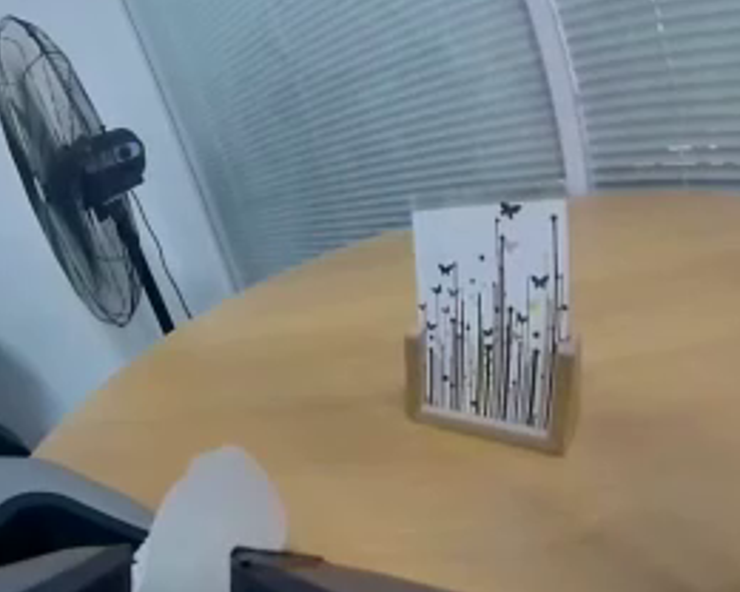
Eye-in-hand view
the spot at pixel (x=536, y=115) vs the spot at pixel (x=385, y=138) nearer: the spot at pixel (x=536, y=115)
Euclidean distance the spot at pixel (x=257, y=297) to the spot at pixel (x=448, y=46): 56.4 cm
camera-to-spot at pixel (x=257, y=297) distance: 61.9 cm
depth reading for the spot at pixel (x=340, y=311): 50.6 cm
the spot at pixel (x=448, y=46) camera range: 76.9 cm
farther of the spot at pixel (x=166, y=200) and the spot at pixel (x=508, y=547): the spot at pixel (x=166, y=200)
